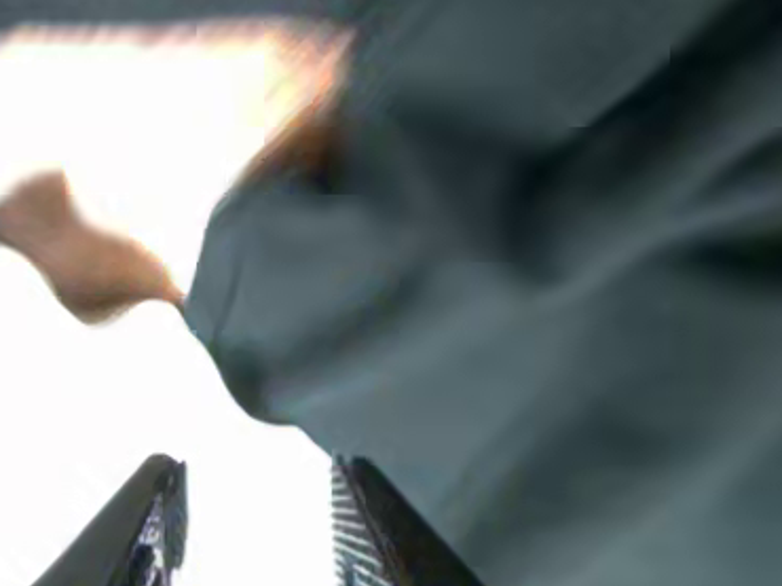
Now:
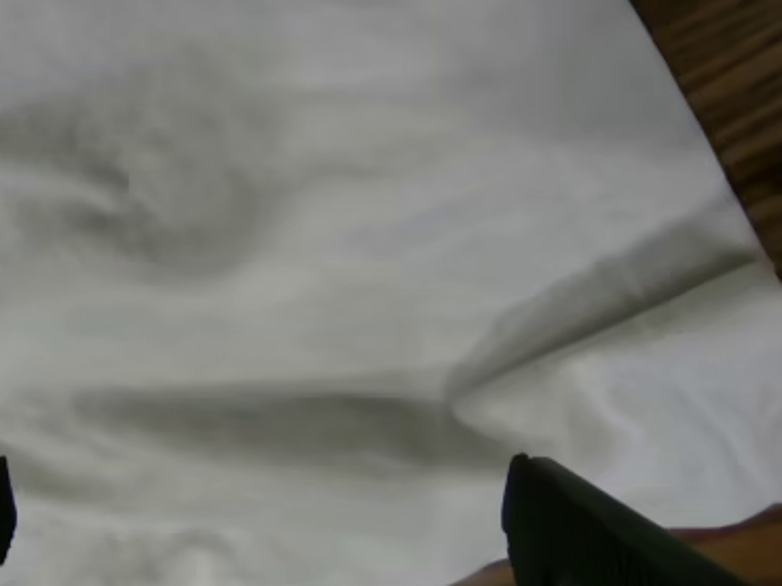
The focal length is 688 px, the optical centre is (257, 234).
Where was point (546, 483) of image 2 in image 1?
on the gripper
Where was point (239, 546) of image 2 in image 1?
out of view
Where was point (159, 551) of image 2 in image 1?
out of view
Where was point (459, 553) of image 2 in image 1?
out of view
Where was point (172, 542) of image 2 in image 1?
out of view
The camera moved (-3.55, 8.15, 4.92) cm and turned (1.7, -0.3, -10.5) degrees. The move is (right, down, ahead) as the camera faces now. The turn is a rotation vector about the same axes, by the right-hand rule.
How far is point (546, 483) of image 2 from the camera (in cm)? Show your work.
Match in image 1: it moves with the camera, so can't triangulate
Estimated depth ≈ 8.4 cm
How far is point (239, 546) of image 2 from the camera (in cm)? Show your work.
Match in image 1: out of view, so can't triangulate
Estimated depth ≈ 22.2 cm
